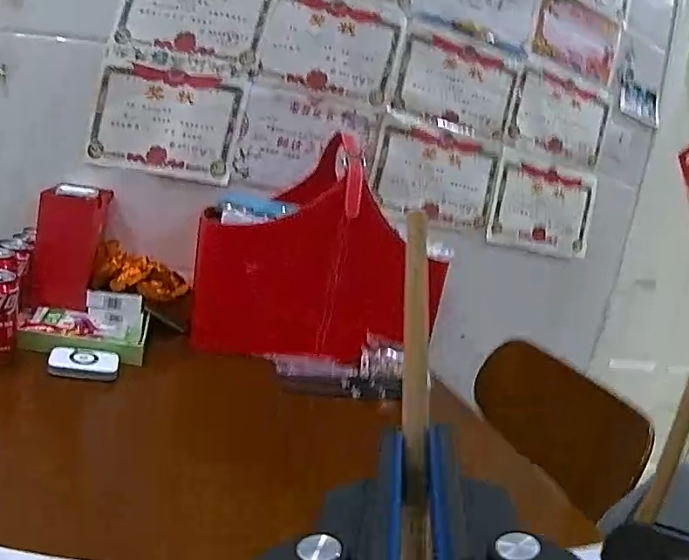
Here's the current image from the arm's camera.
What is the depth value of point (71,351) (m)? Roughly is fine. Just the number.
0.66
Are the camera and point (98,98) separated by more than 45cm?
Yes
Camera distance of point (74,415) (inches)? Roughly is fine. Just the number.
21
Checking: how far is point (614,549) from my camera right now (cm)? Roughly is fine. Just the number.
12
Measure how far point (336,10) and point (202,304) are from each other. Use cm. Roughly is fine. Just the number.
59
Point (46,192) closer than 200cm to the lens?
Yes
